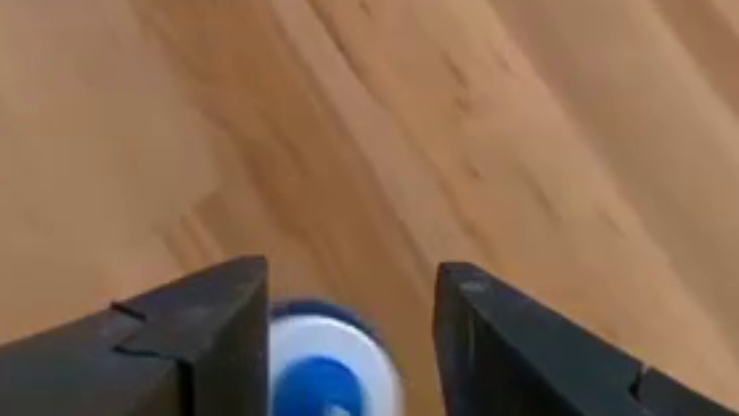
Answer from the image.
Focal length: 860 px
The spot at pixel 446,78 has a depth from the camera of 10 inches.
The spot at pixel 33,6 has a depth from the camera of 9 inches.
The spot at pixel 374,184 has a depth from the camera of 9 inches.
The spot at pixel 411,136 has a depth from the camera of 10 inches.
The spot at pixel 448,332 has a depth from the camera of 4 inches.
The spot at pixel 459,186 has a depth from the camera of 10 inches.
